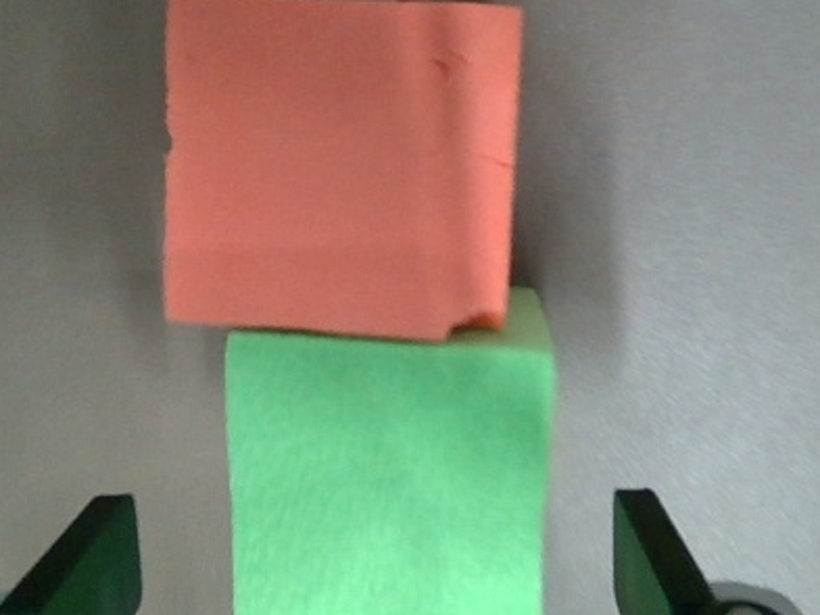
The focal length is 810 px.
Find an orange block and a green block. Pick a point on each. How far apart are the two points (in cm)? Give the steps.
Orange block: at (336, 163), depth ≈ 14.0 cm
Green block: at (387, 497), depth ≈ 14.7 cm
Offset across the image ≈ 6.1 cm
Depth offset = 14.7 − 14.0 = 0.7 cm
Total distance = √(offset across the image² + depth offset²) = √(6.1² + 0.7²) = 6.1 cm
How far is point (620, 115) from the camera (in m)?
0.193
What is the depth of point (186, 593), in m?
0.216
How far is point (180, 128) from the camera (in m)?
0.141
